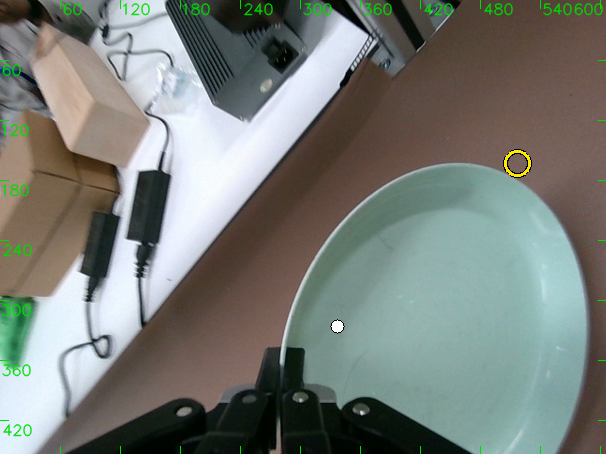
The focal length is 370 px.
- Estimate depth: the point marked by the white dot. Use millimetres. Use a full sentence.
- Measured from the camera, the point marked by the white dot is 162 mm away.
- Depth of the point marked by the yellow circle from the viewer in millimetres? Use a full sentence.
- Measured from the camera, the point marked by the yellow circle is 266 mm away.
